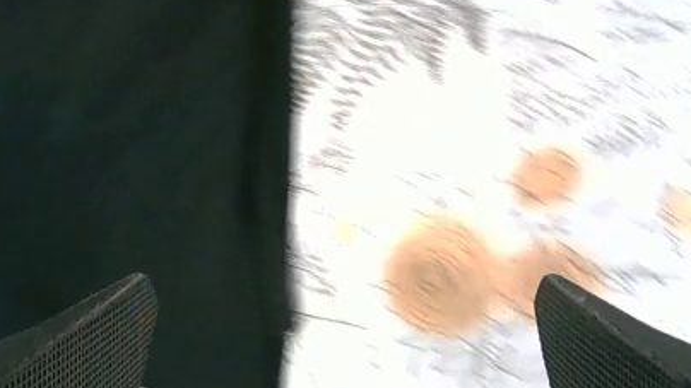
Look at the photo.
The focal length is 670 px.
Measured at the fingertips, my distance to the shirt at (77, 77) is 20.6cm.
